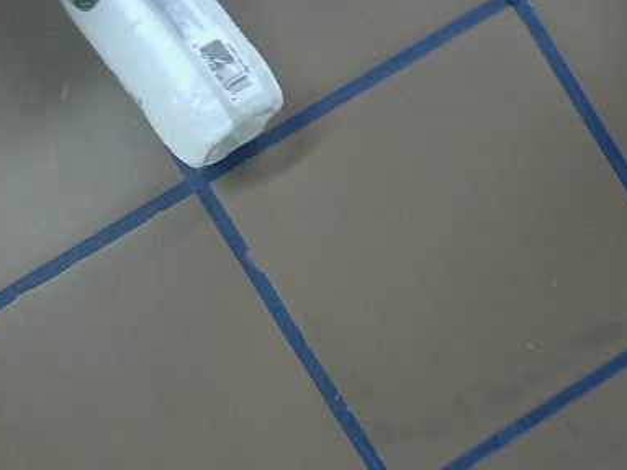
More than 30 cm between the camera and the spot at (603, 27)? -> Yes
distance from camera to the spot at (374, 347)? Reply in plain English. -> 48.3 cm, roughly.
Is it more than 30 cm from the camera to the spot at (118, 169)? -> Yes
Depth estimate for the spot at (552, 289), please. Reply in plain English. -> 48.9 cm.
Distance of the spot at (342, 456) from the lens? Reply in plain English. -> It's 47.8 cm away.
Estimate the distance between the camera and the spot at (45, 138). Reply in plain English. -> The camera is 48.6 cm from the spot at (45, 138).
